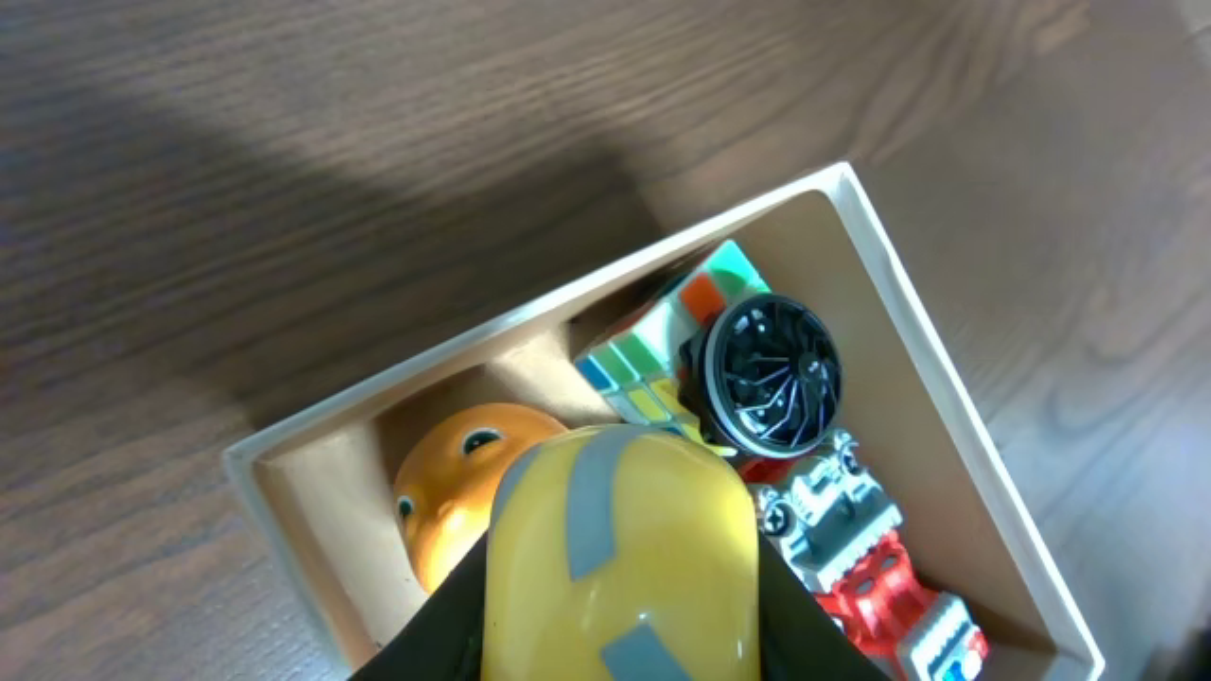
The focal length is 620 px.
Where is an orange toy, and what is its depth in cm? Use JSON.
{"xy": [456, 464], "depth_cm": 16.7}
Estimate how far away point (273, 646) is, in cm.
19.1
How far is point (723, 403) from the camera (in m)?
0.182
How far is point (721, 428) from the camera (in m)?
0.186
